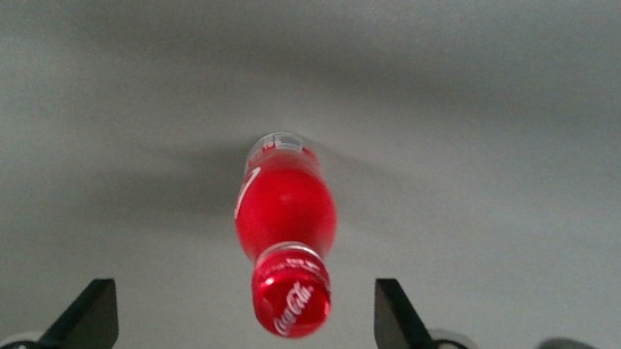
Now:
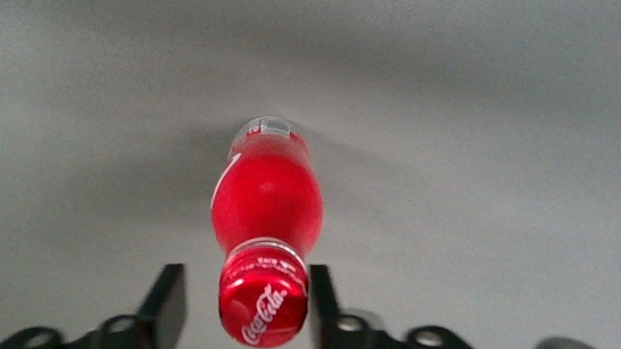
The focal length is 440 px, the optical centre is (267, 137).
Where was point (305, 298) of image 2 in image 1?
[328, 293]
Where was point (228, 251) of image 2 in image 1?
[256, 254]
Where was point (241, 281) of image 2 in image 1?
[272, 279]
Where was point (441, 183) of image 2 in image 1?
[443, 192]
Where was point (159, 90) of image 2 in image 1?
[179, 109]
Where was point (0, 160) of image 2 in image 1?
[29, 176]
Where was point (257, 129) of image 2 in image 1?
[272, 144]
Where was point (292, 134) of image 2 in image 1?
[304, 149]
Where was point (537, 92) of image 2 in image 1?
[531, 106]
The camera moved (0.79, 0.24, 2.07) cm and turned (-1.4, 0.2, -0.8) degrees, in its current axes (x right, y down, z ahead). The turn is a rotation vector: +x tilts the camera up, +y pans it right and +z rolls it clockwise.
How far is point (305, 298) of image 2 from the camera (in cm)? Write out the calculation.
Same point in image 1: (328, 293)
Lens distortion: small
Corrected for the turn = (328, 293) rotated by (1.4, -0.2, 0.8) degrees = (324, 282)
Parallax in x = 324 − 305 = 19 px
Pixels from centre = 324 − 267 = 57 px
Depth = (focal length × move right − pixels from centre × move ahead) ÷ parallax = (440 × 0.79 − 57 × 2.07) ÷ 19 = (347.6 − 117.99) ÷ 19 = 229.61 ÷ 19 = 12.1 cm
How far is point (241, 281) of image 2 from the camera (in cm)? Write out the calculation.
Same point in image 1: (272, 279)
Lens distortion: small
Corrected for the turn = (272, 279) rotated by (1.4, -0.2, 0.8) degrees = (269, 267)
Parallax in x = 269 − 241 = 28 px
Pixels from centre = 269 − 267 = 2 px
Depth = (focal length × move right − pixels from centre × move ahead) ÷ parallax = (440 × 0.79 − 2 × 2.07) ÷ 28 = (347.6 − 4.14) ÷ 28 = 343.46 ÷ 28 = 12.3 cm
